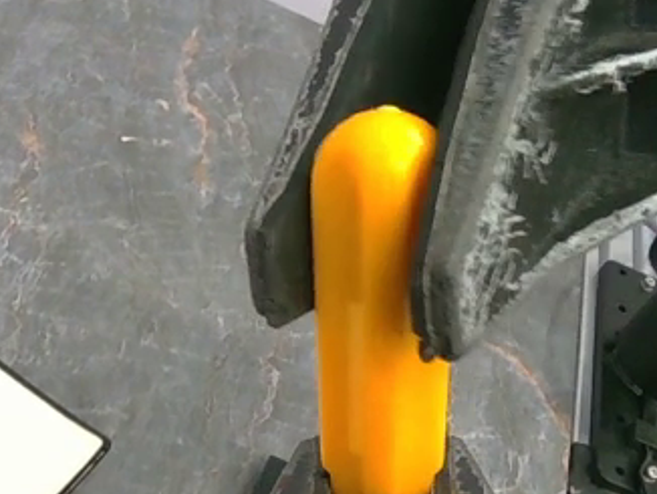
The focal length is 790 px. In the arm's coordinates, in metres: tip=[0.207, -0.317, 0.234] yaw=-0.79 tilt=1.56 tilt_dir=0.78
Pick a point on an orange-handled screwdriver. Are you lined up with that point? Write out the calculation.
Orange-handled screwdriver: at (383, 400)
Going straight down, the gripper lands at: (386, 460)
Gap right in the image ≈ -0.013 m
Gap up in the image ≈ -0.018 m (as if seen from straight overhead; perspective puts the point's pixel above the landing spot)
Image right, in the arm's axes = (cos(yaw), sin(yaw)) = (cos(-0.79), sin(-0.79)) = (0.704, -0.710)
Image up, in the arm's axes = (-sin(yaw), cos(yaw)) = (0.710, 0.704)
Move = gap right × image right + gap up × image up = -0.013 × (0.704, -0.710) + (-0.018) × (0.710, 0.704) = (-0.022, -0.003) m
Goal = tip + move = (0.207, -0.317) + (-0.022, -0.003) = (0.185, -0.320) m
Distance to move = √((-0.022)² + (-0.003)²) = 0.022 m
Lined up (within 0.02 m)? 0.022 ≥ 0.02, so no
